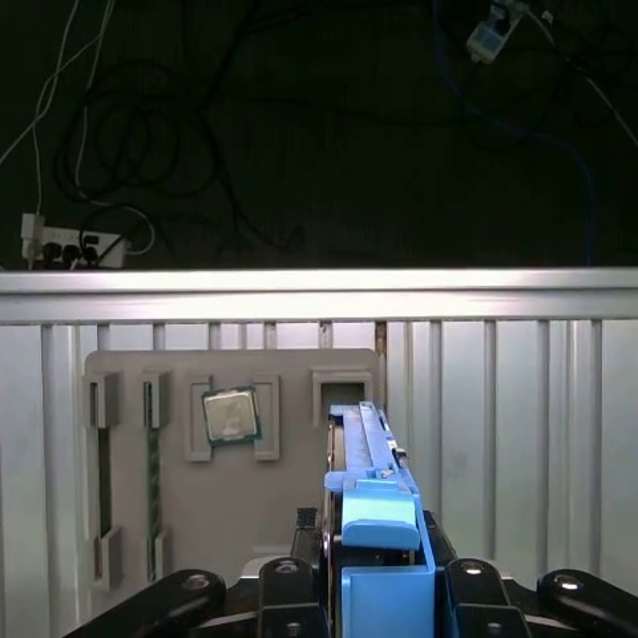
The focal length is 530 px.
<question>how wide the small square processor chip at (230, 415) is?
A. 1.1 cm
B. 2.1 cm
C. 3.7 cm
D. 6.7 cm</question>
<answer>C. 3.7 cm</answer>
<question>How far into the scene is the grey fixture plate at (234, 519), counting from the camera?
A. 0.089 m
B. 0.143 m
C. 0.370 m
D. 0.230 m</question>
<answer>C. 0.370 m</answer>
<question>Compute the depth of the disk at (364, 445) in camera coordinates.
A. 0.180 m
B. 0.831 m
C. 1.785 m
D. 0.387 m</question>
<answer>A. 0.180 m</answer>
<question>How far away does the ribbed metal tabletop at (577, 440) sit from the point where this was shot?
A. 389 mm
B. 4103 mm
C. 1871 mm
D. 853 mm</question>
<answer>A. 389 mm</answer>
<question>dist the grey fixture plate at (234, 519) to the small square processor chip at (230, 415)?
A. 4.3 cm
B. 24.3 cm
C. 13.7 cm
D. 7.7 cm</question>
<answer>D. 7.7 cm</answer>
